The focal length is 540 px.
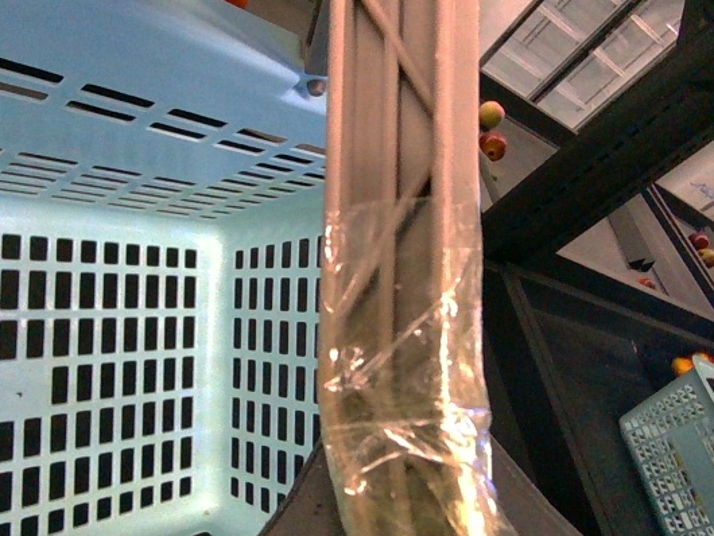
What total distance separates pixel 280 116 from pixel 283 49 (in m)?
0.028

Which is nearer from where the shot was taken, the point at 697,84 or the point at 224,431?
the point at 224,431

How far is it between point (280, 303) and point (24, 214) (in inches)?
5.85

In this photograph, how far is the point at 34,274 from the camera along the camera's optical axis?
0.952ft

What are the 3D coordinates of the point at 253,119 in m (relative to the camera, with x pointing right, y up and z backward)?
(-0.036, 0.051, -0.185)

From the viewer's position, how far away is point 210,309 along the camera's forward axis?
360 millimetres

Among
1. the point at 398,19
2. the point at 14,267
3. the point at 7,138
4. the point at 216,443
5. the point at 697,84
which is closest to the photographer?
the point at 398,19

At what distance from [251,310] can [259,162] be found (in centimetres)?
13.7

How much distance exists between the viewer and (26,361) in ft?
0.942

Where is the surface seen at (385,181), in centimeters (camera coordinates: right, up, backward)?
(0.4, 1.2, -7.3)

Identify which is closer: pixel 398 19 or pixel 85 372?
pixel 398 19

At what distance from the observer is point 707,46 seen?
0.694 m

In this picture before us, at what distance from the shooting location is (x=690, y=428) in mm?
1071

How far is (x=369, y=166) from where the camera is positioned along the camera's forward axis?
2.93 inches

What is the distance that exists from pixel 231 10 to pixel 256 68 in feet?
0.054

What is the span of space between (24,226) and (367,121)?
0.281m

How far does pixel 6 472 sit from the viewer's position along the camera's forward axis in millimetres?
278

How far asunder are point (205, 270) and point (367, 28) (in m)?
0.302

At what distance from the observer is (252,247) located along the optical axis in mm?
341

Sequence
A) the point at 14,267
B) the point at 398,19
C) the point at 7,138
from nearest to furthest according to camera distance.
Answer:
the point at 398,19 < the point at 7,138 < the point at 14,267

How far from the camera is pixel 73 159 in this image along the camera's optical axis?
216 mm

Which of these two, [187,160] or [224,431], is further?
[224,431]

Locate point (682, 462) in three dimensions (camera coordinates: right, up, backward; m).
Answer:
(0.642, -0.384, -1.061)
